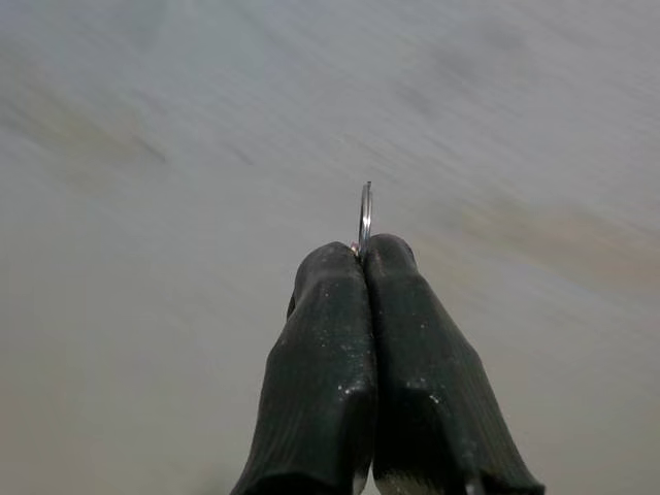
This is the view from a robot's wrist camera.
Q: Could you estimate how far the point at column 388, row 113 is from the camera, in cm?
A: Approx. 17.9 cm
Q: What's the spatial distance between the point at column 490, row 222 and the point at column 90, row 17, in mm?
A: Approx. 204 mm
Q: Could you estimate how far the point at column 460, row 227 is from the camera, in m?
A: Approx. 0.195 m
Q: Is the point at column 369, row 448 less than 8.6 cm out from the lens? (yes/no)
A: Yes
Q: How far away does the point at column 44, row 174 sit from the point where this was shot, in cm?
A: Approx. 24.0 cm
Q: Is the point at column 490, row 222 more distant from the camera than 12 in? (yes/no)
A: No
